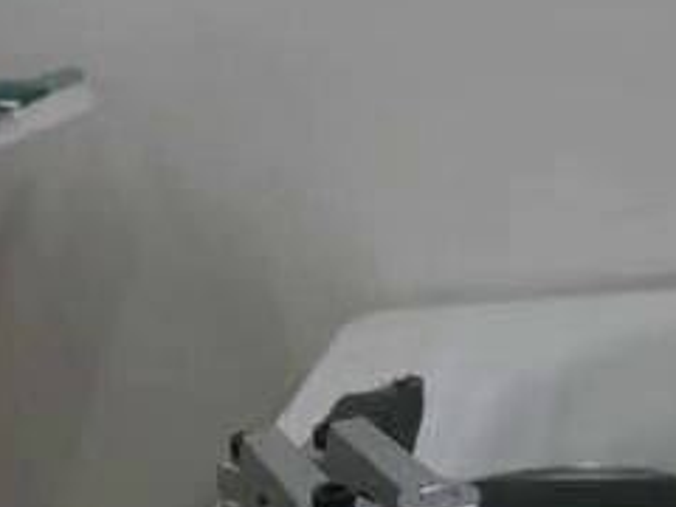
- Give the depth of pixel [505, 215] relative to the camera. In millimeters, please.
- 681 mm
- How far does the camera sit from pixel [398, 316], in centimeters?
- 70.6 cm
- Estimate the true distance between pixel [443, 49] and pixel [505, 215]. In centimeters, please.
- 13.1 cm
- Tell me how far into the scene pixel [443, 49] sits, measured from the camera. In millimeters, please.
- 651 mm
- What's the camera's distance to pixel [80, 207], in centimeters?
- 79.8 cm
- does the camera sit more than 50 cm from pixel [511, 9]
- yep
